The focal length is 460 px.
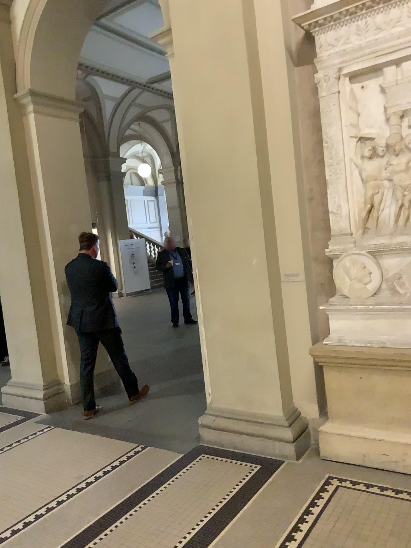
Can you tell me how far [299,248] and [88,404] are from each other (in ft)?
8.48

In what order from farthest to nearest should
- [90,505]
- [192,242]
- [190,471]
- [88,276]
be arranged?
1. [88,276]
2. [192,242]
3. [190,471]
4. [90,505]

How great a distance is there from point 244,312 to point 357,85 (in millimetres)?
1666

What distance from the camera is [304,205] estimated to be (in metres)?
3.26

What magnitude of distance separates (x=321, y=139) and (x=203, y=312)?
4.95ft

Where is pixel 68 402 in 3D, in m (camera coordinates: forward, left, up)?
(4.73, 1.43, -1.35)

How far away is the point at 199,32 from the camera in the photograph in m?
3.23

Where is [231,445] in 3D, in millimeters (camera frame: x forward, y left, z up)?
(3340, -182, -1265)

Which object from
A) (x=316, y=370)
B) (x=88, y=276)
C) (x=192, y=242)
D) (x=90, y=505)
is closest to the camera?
(x=90, y=505)

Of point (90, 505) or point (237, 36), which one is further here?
point (237, 36)

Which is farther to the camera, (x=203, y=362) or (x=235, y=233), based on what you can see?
(x=203, y=362)

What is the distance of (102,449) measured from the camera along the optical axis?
11.6 feet

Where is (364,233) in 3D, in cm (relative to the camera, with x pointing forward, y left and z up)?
(295, -102, 25)

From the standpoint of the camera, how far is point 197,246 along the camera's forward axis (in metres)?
3.46

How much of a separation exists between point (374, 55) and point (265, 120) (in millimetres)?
771

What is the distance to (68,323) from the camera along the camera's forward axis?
448cm

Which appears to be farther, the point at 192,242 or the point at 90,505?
the point at 192,242

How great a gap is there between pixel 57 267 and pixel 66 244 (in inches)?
11.7

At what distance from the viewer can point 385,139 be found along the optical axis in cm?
284

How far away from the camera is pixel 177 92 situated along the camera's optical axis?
3383 mm

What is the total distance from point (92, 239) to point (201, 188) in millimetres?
1476

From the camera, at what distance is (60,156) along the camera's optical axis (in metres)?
4.87

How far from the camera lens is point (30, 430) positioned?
409cm
